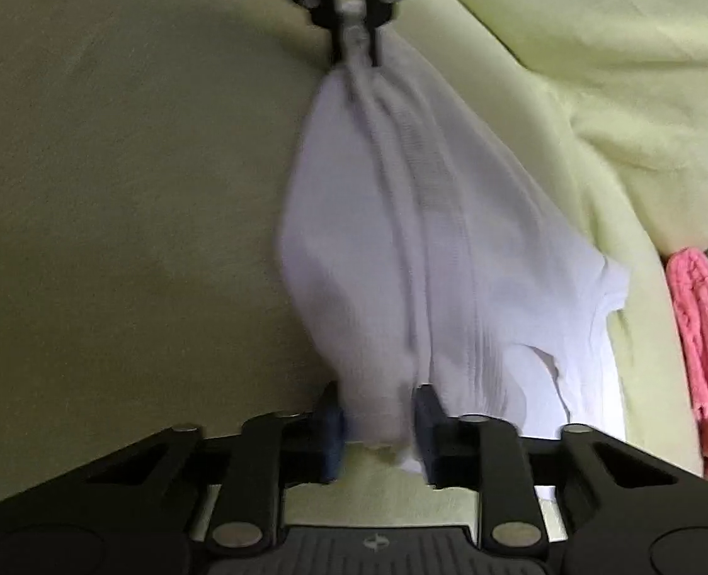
<question>How far away from the viewer does the spot at <87, 331> sit, in centimeters? Leave out the unit.</question>
<answer>11.3</answer>
<question>Work out which of the spot at <318, 176> and the spot at <98, 285> is closer to the camera.</question>
<answer>spot at <98, 285></answer>
<question>The spot at <22, 314> — depth, in centimeters? Leave out the unit.</question>
<answer>10.0</answer>
<question>How far does the spot at <98, 285> sit from the spot at <670, 361>, in centimeters? Leave out the unit.</question>
<answer>73.5</answer>
<question>How far are the spot at <87, 331> and the spot at <113, 316> from each other, in centimeters? Leave out the unit.</question>
<answer>0.9</answer>
<question>Hey, which is nearer the camera, the spot at <113, 316> or the spot at <670, 361>?</question>
<answer>spot at <113, 316></answer>
<question>please estimate depth for the spot at <91, 409>
Answer in centimeters. Leave out the unit.</question>
<answer>10.7</answer>
